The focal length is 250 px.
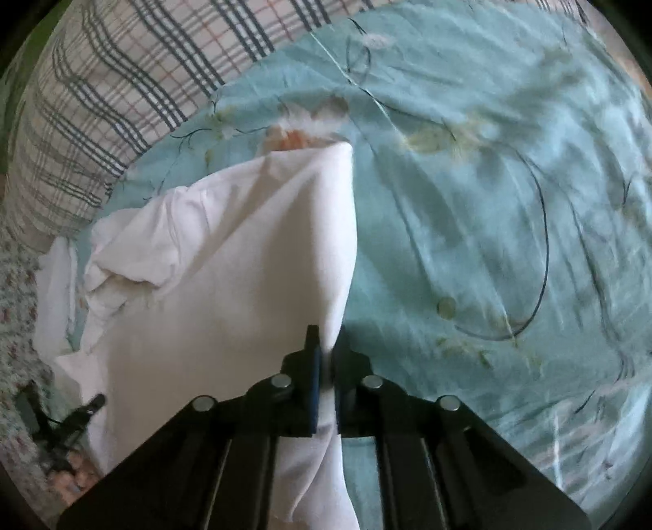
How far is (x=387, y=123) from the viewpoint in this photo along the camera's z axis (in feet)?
0.488

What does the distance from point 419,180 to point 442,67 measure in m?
0.135

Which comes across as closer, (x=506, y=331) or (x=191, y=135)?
(x=506, y=331)

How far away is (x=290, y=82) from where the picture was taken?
0.202 meters

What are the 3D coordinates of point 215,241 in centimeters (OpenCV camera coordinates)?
(-9.2, -2.3, 19.6)

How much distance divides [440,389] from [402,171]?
0.384 ft

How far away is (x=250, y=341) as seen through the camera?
14.8 centimetres

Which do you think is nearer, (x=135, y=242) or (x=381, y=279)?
(x=381, y=279)

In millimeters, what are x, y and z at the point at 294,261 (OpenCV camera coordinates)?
(-16, -4, 135)

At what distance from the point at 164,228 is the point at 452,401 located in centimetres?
24.9

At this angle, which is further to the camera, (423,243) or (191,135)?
(191,135)

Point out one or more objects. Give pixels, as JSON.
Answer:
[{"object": "plaid", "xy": [102, 102]}, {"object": "flowered fabric", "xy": [16, 285]}]

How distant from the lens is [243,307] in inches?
6.21

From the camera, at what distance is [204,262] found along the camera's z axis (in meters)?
0.193

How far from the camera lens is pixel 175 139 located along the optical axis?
0.272m

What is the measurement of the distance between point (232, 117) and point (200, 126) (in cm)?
6.2

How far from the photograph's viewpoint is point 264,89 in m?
0.212

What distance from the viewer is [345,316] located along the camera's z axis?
125 millimetres
